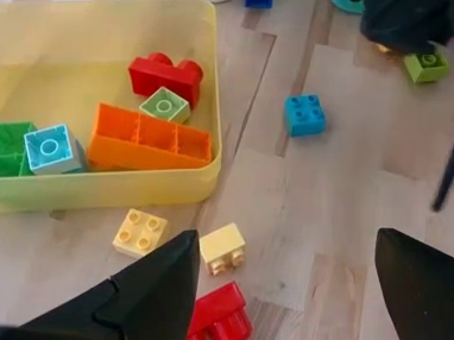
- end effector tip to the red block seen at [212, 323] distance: 17.3 cm
